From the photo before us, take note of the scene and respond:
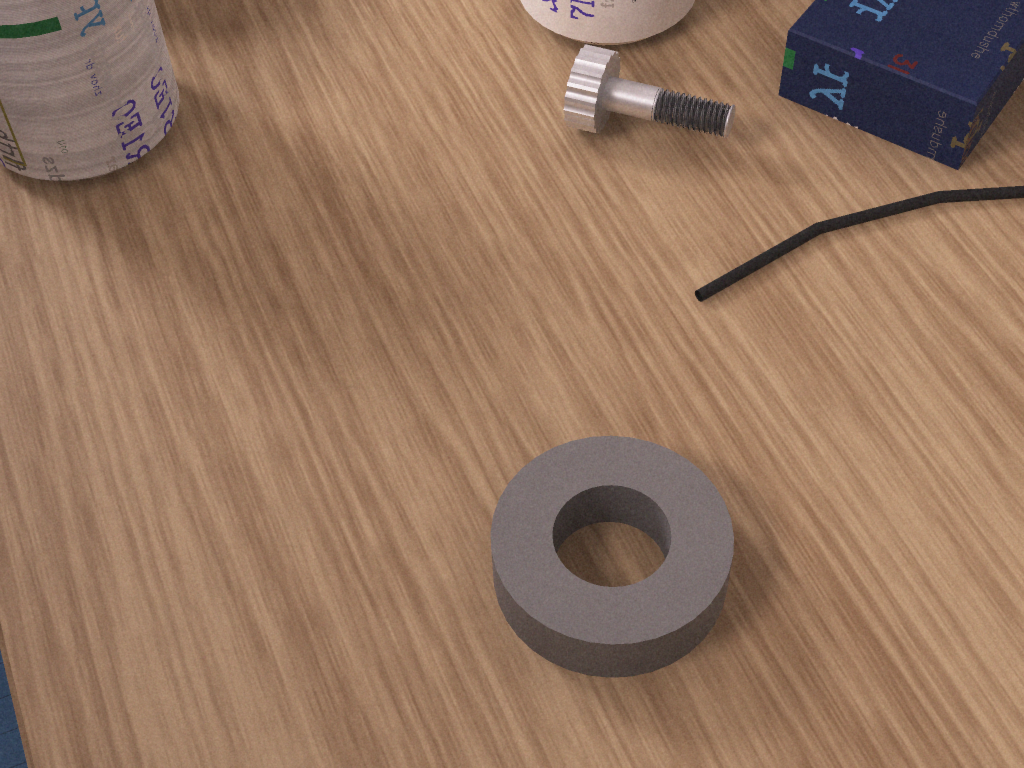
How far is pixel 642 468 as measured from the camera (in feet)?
1.356

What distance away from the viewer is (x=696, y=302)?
47.4 cm

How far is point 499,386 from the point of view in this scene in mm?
456

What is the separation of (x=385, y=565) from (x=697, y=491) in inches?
3.54

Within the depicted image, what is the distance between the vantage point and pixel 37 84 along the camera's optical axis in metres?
0.473

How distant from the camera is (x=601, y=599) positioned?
389 mm

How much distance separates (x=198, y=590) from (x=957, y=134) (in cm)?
28.6

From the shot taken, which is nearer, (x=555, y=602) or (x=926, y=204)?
(x=555, y=602)

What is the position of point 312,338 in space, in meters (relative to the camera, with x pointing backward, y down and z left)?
(-0.470, -0.014, 0.063)

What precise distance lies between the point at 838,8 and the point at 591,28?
0.287 ft

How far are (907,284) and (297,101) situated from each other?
0.224 m

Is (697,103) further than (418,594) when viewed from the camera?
Yes

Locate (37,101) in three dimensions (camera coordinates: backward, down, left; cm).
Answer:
(-47.9, -9.1, 15.3)

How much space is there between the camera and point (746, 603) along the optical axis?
0.408m

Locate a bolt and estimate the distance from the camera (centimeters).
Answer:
[633,99], 50.6 centimeters

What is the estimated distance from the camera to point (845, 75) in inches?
19.92

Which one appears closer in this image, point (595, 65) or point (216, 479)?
point (216, 479)

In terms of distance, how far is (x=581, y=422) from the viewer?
44.7 centimetres
